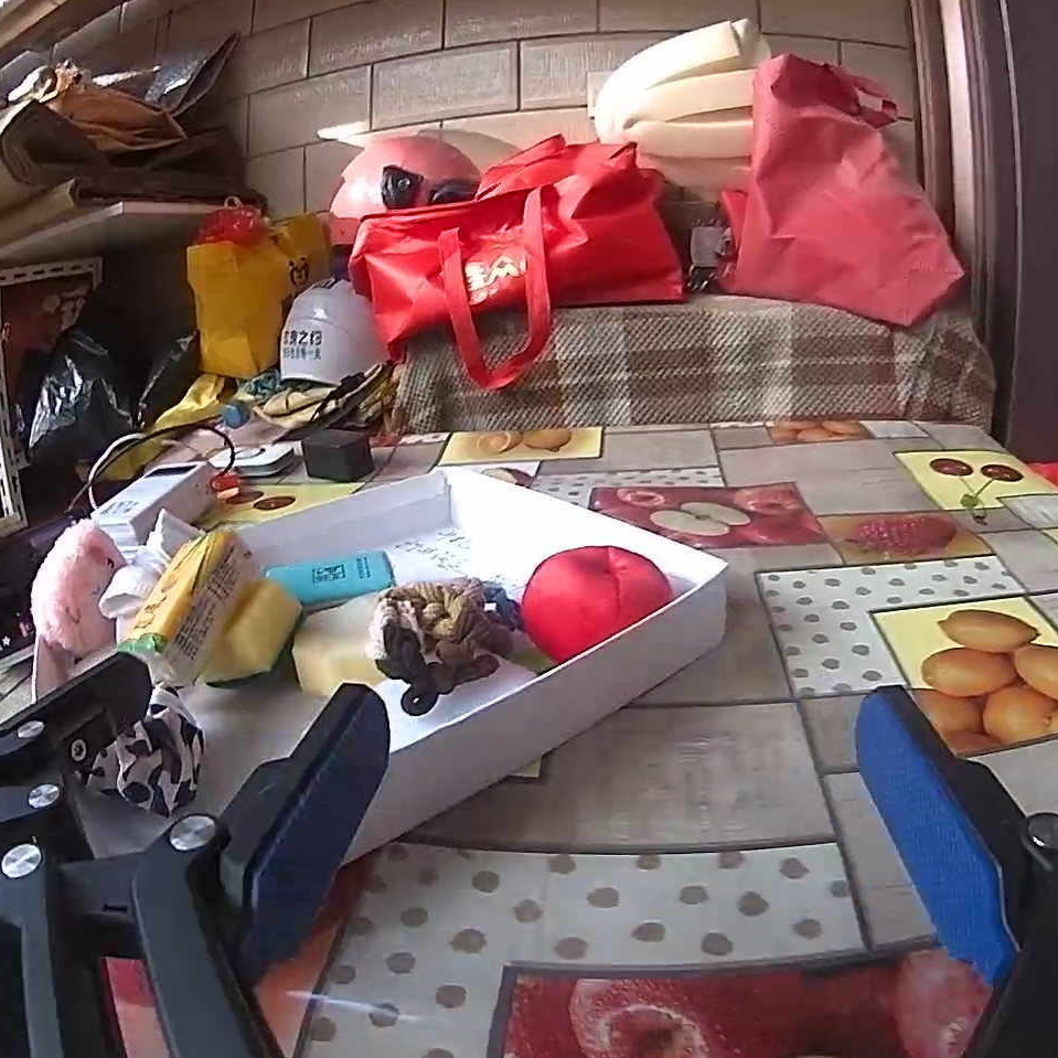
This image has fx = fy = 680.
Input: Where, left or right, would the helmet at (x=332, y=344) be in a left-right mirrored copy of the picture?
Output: right
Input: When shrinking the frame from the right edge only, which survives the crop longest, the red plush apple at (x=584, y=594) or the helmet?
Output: the helmet
